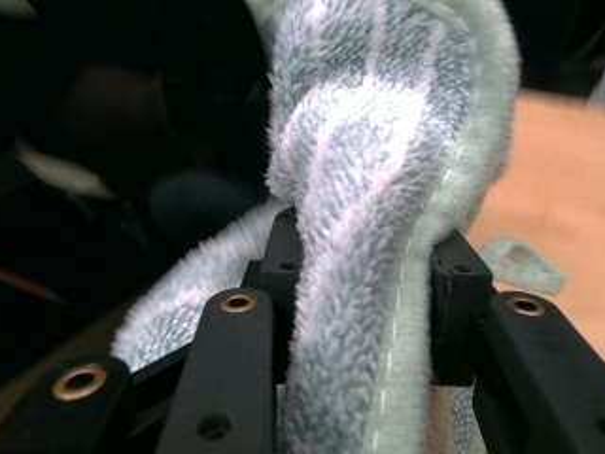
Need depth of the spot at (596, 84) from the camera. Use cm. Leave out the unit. 145
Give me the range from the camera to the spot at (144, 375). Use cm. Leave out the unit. 7
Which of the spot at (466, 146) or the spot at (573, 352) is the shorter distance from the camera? spot at (573, 352)
